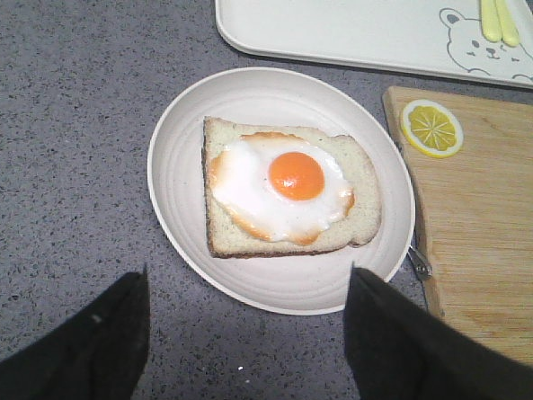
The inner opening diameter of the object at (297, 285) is 18.8 centimetres.
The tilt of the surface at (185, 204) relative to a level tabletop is 21°.
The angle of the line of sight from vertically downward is 32°.
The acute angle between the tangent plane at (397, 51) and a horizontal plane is 1°.
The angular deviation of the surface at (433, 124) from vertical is 89°.
